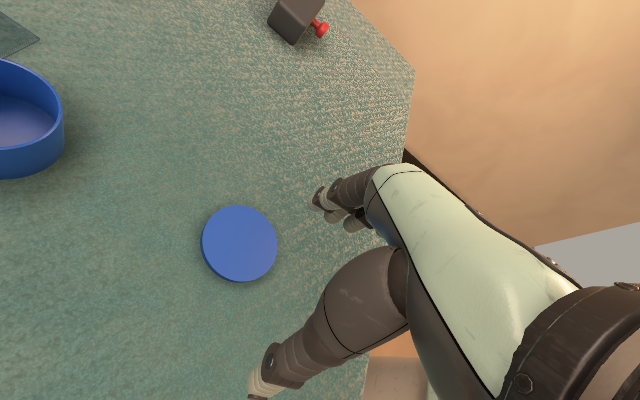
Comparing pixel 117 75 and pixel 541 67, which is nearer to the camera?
pixel 117 75

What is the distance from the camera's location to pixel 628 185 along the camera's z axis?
1686 millimetres

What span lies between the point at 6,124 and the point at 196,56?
0.22 metres

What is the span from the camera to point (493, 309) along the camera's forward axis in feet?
0.22

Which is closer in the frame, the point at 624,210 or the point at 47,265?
the point at 47,265

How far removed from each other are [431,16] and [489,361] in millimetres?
1596

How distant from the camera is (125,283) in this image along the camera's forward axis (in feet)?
0.86

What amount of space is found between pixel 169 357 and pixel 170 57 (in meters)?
0.34

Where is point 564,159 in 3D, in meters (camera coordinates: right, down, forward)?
(1.359, -0.225, 1.674)

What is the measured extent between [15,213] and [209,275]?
15.9 cm

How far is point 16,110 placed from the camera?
260 millimetres

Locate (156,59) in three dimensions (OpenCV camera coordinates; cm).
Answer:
(-19.7, -16.9, 36.3)

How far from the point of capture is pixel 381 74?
0.70m

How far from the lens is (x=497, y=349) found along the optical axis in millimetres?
63

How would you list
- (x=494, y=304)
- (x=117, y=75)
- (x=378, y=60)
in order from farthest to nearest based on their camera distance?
(x=378, y=60) → (x=117, y=75) → (x=494, y=304)

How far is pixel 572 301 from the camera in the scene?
2.49 inches

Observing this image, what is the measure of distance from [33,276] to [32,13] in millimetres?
263

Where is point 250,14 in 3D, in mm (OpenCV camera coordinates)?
(-115, -307, 499)

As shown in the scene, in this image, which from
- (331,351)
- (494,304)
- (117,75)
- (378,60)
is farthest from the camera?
(378,60)

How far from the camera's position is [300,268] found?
37.2 centimetres

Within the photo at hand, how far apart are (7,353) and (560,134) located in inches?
81.05

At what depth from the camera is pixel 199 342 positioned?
0.912 ft

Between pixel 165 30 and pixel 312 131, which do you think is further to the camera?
pixel 312 131
